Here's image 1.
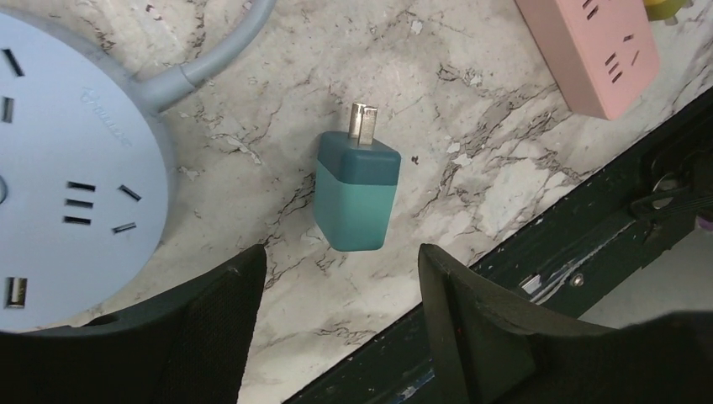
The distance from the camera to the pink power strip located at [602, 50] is 187 millimetres.
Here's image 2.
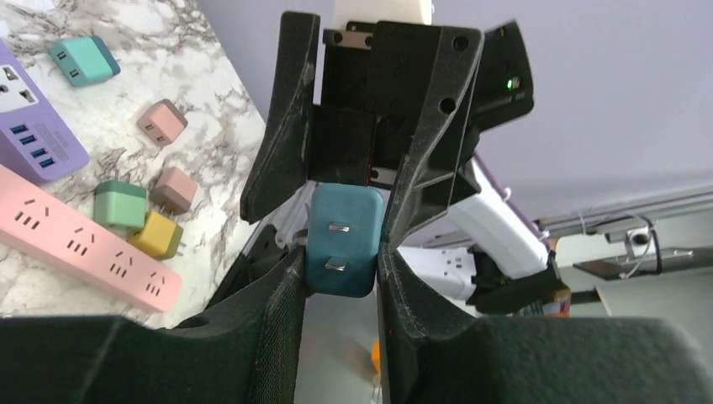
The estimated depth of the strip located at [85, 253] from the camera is 323 millimetres.
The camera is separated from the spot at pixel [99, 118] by 393 millimetres.
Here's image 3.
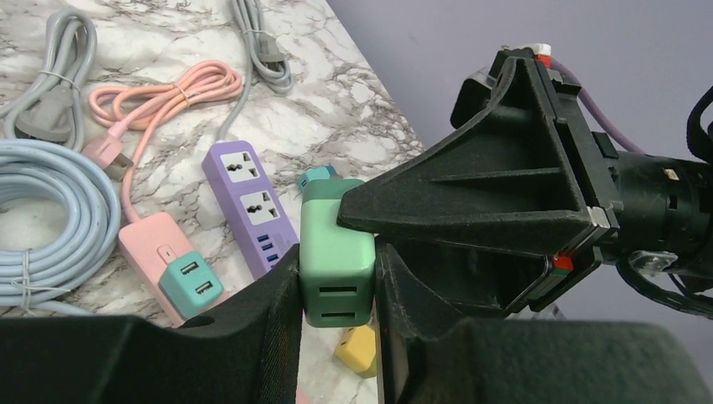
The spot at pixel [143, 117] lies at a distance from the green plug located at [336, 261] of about 338 millimetres.
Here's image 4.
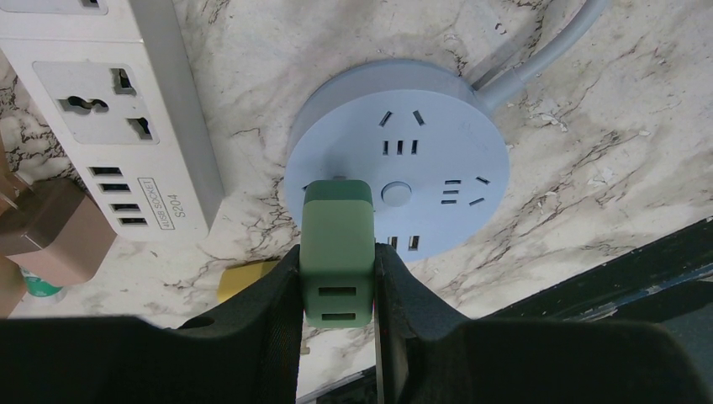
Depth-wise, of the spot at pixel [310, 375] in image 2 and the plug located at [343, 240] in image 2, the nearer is the plug located at [343, 240] in image 2.
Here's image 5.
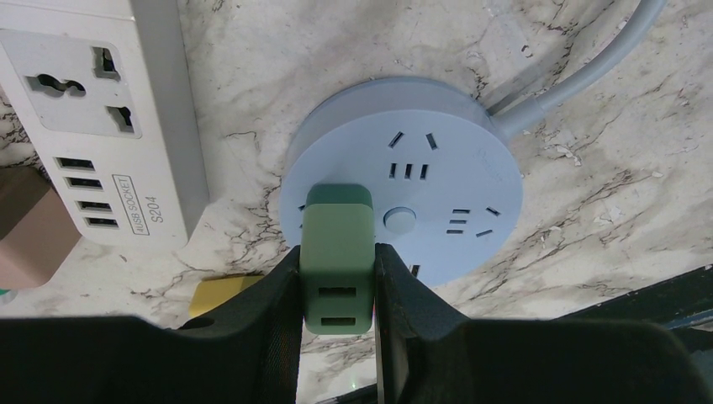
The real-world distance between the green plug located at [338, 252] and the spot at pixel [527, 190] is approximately 120 millimetres.
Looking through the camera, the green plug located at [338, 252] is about 123 millimetres away.
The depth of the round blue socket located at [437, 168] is 145 millimetres.
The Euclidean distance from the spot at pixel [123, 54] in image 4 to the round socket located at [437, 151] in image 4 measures 125 millimetres.
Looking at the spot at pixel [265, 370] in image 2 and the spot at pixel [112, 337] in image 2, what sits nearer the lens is the spot at pixel [112, 337] in image 2.
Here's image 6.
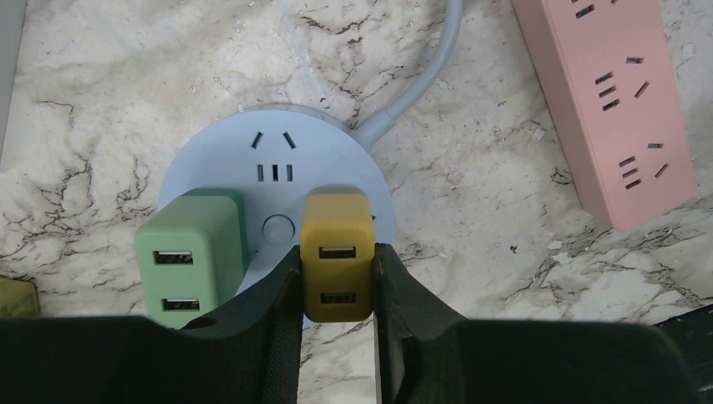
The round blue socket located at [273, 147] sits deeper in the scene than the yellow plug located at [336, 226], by 31 millimetres.
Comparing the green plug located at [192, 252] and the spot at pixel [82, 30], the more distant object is the spot at pixel [82, 30].
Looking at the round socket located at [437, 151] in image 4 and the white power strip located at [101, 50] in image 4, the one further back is the round socket.
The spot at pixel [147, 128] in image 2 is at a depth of 437 millimetres.
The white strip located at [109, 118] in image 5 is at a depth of 126 millimetres.
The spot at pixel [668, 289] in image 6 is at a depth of 228 millimetres.
